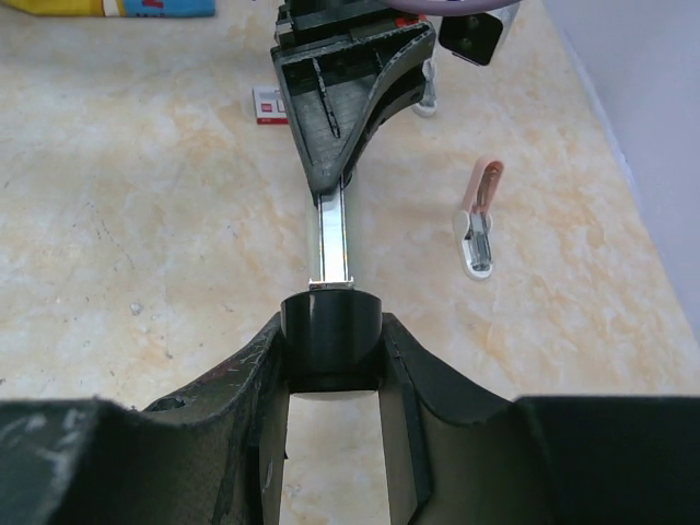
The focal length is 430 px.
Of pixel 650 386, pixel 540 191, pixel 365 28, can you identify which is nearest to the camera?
pixel 365 28

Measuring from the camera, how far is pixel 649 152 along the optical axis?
0.501 m

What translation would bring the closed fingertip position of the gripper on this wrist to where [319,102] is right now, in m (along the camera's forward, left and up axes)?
(0.109, 0.014, 0.119)

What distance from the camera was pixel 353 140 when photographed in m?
0.254

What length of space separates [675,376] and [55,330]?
1.791 ft

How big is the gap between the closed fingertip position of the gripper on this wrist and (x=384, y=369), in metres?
0.026

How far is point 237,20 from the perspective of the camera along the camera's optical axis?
1.504 feet

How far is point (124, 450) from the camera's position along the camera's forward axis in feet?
0.130

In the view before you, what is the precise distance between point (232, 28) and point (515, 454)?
51.0cm

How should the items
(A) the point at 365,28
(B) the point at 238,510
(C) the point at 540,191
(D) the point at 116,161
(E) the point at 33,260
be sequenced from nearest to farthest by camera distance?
(B) the point at 238,510
(A) the point at 365,28
(E) the point at 33,260
(D) the point at 116,161
(C) the point at 540,191

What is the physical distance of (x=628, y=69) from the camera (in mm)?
522

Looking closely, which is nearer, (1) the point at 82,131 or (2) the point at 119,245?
(2) the point at 119,245

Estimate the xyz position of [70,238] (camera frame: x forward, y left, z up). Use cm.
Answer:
(32.2, 21.2, 2.1)

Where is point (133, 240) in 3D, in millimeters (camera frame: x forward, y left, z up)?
(335, 169, 20)

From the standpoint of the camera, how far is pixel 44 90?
0.366 m

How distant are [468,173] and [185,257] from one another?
29.7cm

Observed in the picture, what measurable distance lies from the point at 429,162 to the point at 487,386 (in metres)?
0.229

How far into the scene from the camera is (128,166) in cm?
35.8

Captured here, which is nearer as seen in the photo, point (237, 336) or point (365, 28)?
point (365, 28)

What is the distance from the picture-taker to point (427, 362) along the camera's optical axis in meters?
0.099

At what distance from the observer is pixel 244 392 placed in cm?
8.1

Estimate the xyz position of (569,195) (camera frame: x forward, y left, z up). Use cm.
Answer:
(48.3, -24.9, 8.0)

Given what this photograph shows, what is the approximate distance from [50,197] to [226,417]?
351 millimetres

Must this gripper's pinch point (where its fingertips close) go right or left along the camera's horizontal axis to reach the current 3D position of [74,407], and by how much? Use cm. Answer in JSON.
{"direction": "left", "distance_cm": 1.8}

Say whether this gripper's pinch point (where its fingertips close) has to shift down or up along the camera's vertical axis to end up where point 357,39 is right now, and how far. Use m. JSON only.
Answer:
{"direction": "up", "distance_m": 0.155}

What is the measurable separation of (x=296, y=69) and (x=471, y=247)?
23.1 cm

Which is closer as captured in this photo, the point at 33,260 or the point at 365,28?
the point at 365,28
